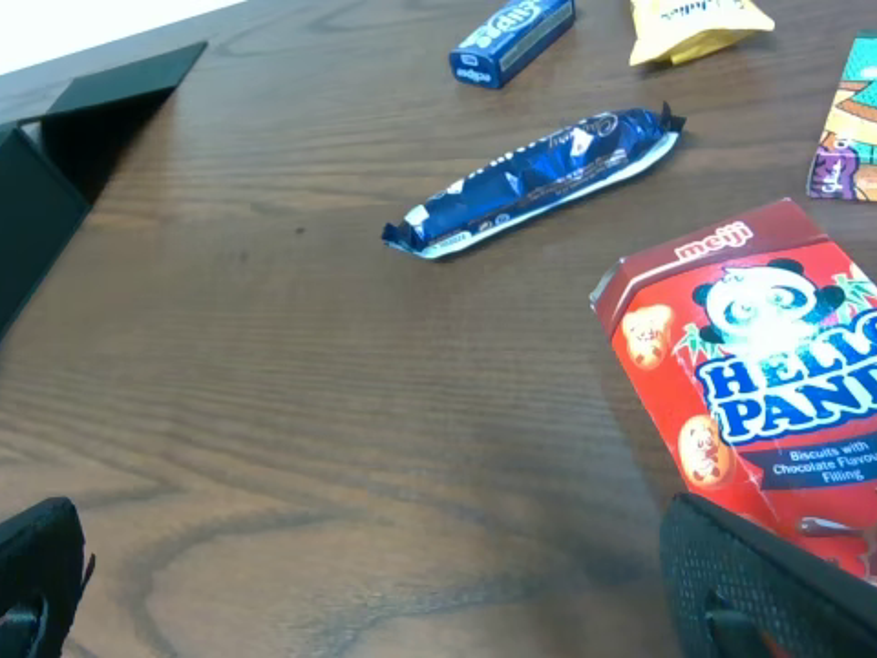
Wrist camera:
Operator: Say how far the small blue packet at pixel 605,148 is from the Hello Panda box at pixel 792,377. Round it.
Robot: 15 centimeters.
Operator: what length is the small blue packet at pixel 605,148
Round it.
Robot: 15 centimeters.
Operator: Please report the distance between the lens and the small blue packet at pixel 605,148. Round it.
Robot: 27 centimeters.
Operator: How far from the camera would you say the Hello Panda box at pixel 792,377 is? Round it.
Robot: 16 centimeters.
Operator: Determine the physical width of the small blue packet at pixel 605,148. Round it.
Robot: 3 centimeters.
